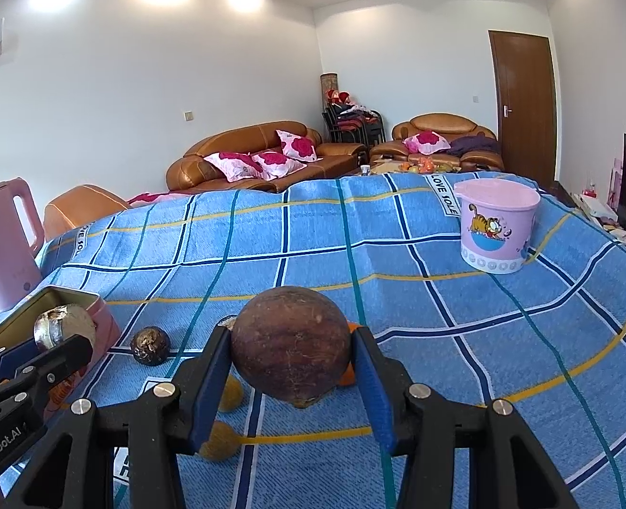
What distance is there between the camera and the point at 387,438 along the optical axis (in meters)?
0.064

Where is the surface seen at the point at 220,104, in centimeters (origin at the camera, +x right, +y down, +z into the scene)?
(-93.9, -156.9, 266.7)

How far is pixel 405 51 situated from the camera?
3.226 meters

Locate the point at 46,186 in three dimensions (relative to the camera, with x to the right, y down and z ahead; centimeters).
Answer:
(-195.9, -52.3, 145.0)

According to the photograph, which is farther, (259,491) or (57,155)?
(57,155)

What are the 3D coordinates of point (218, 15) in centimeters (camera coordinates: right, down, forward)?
(-96.5, -264.7, 230.6)

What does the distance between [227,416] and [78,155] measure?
96.15 inches

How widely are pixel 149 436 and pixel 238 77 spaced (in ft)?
11.408

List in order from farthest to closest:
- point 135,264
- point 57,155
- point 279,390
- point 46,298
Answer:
point 57,155 > point 135,264 > point 46,298 > point 279,390

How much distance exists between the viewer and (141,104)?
197.7cm

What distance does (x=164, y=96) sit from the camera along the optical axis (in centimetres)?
214.3

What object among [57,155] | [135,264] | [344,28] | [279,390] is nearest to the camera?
[279,390]

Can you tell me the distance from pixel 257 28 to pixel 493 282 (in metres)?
3.853

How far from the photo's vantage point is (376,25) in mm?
3220

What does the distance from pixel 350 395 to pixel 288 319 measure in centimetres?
10.4

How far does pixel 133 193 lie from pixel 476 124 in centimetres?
403.3

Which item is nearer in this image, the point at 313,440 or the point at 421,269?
the point at 313,440

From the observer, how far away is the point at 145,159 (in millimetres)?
2150

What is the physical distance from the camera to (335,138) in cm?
378.4

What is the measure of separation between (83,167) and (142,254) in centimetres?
211.7

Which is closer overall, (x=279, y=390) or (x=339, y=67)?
(x=279, y=390)

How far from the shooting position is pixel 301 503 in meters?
0.111

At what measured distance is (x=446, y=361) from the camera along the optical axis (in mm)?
186
